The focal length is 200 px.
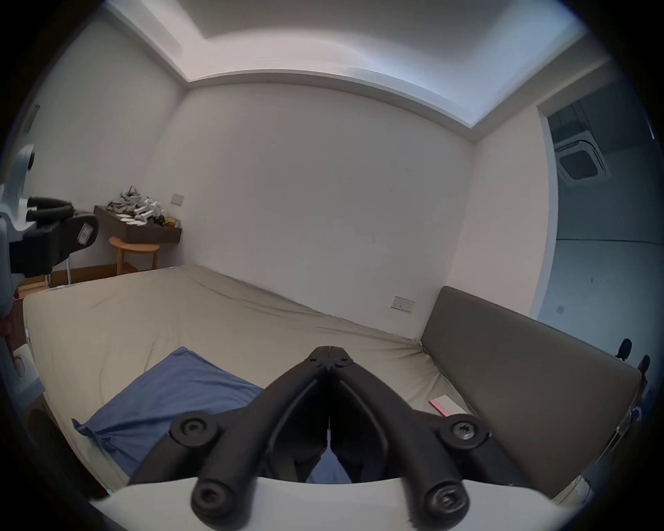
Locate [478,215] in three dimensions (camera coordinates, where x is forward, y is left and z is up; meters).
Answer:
(1.168, -1.092, 0.373)

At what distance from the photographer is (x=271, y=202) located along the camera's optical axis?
140.2cm

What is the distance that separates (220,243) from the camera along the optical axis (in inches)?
56.90

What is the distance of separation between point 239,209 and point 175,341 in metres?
1.145

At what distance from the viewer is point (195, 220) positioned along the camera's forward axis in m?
1.434

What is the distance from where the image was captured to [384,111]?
4.254 feet

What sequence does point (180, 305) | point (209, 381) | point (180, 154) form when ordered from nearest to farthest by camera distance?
point (209, 381) → point (180, 305) → point (180, 154)

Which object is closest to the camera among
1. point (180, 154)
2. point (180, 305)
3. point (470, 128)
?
point (180, 305)

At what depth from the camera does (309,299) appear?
1459 mm

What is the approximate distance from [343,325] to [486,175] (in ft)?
5.267

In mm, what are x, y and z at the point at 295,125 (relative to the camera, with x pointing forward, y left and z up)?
(1333, 305, 1161)

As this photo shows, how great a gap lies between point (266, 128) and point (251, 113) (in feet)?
0.873

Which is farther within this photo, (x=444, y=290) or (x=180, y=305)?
(x=444, y=290)

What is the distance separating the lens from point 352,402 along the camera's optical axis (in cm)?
6.8

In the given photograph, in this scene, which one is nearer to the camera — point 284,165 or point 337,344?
point 337,344

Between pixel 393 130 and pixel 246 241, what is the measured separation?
4.893 feet

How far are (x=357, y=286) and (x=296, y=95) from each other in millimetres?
1754

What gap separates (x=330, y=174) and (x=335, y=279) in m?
0.796

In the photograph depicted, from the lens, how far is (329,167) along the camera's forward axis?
136.3 cm

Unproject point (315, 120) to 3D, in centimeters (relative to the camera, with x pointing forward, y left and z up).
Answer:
(132.5, 13.3, 119.3)

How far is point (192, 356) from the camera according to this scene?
1.733 ft

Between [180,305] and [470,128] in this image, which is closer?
[180,305]

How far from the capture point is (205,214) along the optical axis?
1426 mm
